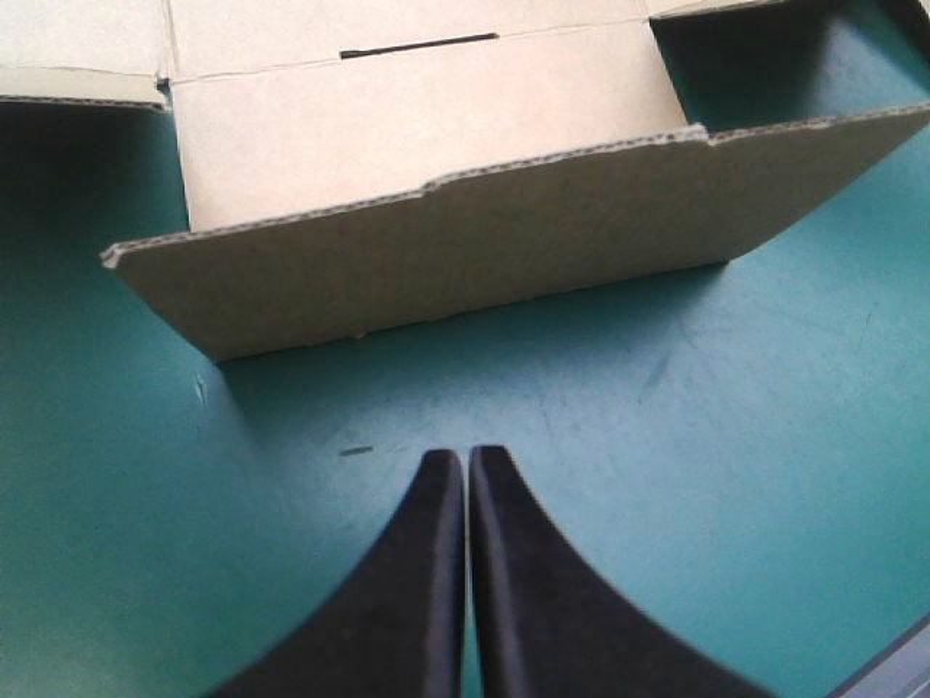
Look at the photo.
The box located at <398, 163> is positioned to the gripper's left.
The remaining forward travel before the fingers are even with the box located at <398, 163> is 15.4 cm.
